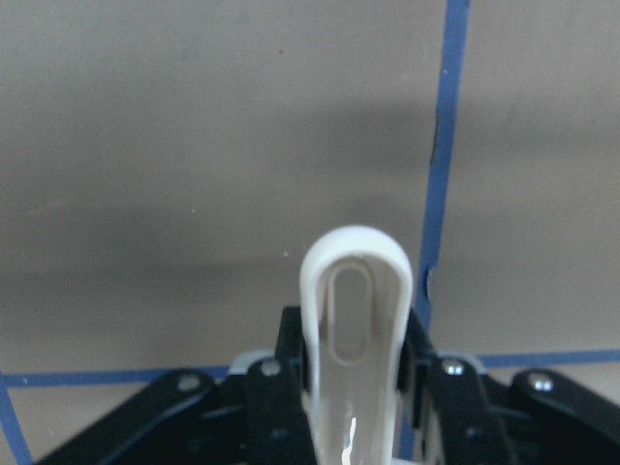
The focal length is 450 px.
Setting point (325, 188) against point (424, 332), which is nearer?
point (424, 332)

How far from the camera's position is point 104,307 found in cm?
27.4

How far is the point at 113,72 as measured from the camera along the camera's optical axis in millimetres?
225

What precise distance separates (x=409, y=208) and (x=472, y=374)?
16.1 cm

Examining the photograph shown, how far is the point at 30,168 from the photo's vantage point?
0.240 m

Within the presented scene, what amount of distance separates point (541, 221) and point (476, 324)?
0.247ft

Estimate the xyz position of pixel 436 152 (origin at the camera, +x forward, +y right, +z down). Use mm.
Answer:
(246, 67, -43)

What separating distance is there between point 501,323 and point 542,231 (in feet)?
0.212

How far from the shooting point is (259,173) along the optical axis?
24.7 centimetres

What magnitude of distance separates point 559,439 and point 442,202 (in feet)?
0.561

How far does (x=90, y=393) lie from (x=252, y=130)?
207mm

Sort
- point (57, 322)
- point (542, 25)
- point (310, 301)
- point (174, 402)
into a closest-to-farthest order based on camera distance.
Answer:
point (174, 402) < point (310, 301) < point (542, 25) < point (57, 322)

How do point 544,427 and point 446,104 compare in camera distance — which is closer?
point 544,427

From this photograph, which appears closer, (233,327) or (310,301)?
(310,301)

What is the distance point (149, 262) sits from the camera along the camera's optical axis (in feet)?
0.864

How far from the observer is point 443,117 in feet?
0.786

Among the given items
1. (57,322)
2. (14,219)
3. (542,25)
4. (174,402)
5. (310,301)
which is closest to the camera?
(174,402)

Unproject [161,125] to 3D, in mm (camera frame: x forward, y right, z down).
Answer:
(235, -80, -56)

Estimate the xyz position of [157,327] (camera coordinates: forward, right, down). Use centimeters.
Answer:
(28.0, -9.8, 6.1)

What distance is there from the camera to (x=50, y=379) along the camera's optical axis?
0.290m

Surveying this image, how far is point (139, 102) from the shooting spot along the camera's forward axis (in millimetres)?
231

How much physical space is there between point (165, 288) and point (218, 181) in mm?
75

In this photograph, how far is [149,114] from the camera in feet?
0.764
